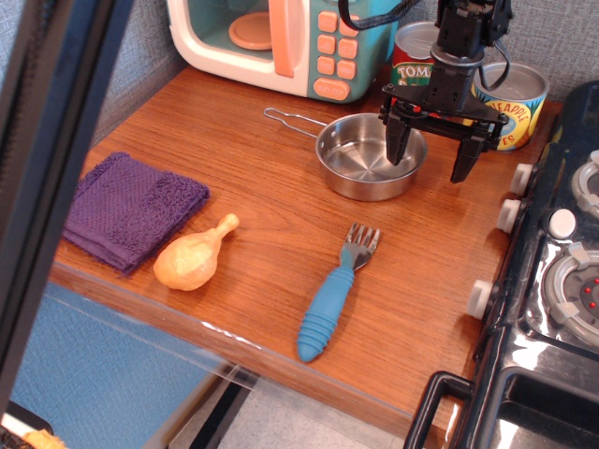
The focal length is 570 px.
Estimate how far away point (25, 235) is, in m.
0.16
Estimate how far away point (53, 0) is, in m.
0.14
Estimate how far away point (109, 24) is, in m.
0.15
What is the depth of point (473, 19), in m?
0.40
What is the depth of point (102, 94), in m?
0.16
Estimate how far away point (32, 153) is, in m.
0.15
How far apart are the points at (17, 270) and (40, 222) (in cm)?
1.5
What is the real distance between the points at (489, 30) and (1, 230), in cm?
35.3
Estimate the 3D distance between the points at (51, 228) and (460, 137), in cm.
37.3
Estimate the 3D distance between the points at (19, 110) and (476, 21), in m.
0.33
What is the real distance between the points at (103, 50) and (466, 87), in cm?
33.9
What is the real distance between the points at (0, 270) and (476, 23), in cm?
35.0
